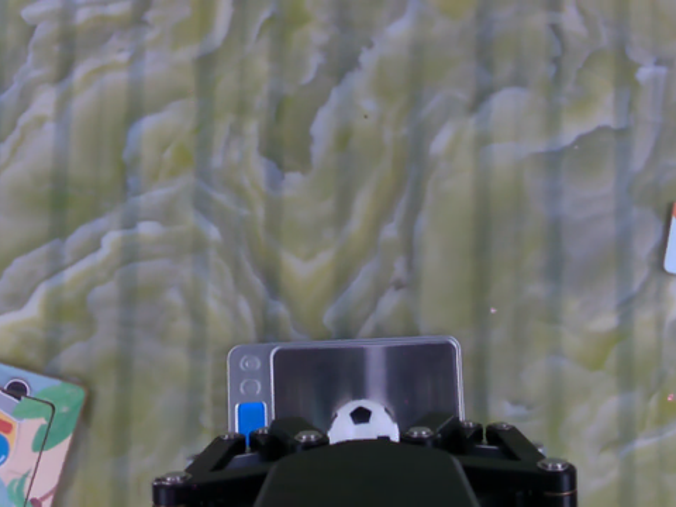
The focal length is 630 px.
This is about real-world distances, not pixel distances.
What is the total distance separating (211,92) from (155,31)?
1.89 inches

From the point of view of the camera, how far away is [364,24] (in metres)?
0.369

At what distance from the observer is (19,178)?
370 mm

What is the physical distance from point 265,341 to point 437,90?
0.567 ft

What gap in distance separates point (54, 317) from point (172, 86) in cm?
14.5

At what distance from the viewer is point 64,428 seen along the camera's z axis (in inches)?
13.88

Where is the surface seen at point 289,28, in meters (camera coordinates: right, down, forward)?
(-0.028, -0.129, 0.370)

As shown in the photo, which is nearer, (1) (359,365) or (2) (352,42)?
(1) (359,365)

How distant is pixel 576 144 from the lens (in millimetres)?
359

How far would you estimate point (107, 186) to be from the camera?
0.367 metres

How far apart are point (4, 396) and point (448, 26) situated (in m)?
0.321

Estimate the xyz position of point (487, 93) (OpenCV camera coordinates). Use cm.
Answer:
(8.6, -9.2, 36.3)

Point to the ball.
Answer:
(362, 420)

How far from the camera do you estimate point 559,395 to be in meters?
0.348

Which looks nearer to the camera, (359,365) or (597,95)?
(359,365)

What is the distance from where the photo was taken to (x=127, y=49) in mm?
374

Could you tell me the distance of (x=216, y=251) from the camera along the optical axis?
0.363 meters
